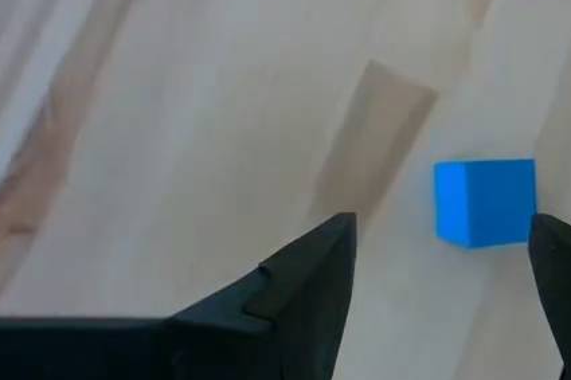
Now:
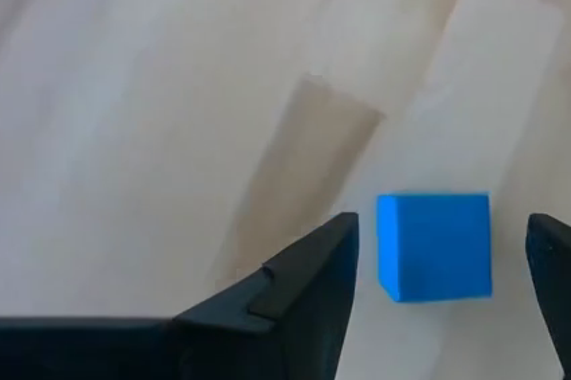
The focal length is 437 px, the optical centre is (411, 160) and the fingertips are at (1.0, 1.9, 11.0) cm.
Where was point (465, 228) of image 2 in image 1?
[513, 188]
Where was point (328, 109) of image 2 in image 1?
[392, 89]
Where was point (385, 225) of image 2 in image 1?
[443, 187]
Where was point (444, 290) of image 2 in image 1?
[496, 238]
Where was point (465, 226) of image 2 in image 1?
[513, 186]
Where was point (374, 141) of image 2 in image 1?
[431, 116]
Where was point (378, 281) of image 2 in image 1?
[437, 233]
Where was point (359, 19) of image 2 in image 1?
[413, 11]
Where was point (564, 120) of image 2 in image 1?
out of view
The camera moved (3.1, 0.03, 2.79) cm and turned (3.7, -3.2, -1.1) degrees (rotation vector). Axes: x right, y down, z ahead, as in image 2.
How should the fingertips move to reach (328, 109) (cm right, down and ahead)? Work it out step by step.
Same point in image 1: (392, 89)
Lens distortion: small
Corrected for the turn = (392, 89) rotated by (-3.7, 3.2, 1.1) degrees = (418, 118)
Parallax in x = 418 - 328 = 90 px
Pixels from centre = 418 - 411 = 7 px
Depth = (focal length * move right - pixels from centre * move ahead) / parallax = (437 * 3.1 - 7 * 2.79) / 90 = (1354.7 - 19.53) / 90 = 1335.17 / 90 = 14.8 cm
Right of the camera = (x - centre x) * depth / focal length = (328 - 411) * 14.8 / 437 = -2.8 cm
Down from the camera = (y - centre y) * depth / focal length = (109 - 160) * 14.8 / 437 = -1.7 cm
Offset = (right, down, depth) - fingertips = (-2.8, -1.7, 14.8) - (1.0, 1.9, 11.0) = (-3.8, -3.6, 3.8) cm
Would the fingertips close on that exact spot? no
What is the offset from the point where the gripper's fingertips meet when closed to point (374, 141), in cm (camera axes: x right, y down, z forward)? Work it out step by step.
Same point in image 1: (431, 116)
Lens distortion: small
Corrected for the turn = (431, 116) rotated by (-3.7, 3.2, 1.1) degrees = (456, 145)
Parallax in x = 456 - 374 = 82 px
Pixels from centre = 456 - 411 = 45 px
Depth = (focal length * move right - pixels from centre * move ahead) / parallax = (437 * 3.1 - 45 * 2.79) / 82 = (1354.7 - 125.55) / 82 = 1229.15 / 82 = 15.0 cm
Right of the camera = (x - centre x) * depth / focal length = (374 - 411) * 15.0 / 437 = -1.3 cm
Down from the camera = (y - centre y) * depth / focal length = (141 - 160) * 15.0 / 437 = -0.7 cm
Offset = (right, down, depth) - fingertips = (-1.3, -0.7, 15.0) - (1.0, 1.9, 11.0) = (-2.3, -2.6, 4.0) cm
Would the fingertips close on that exact spot? no
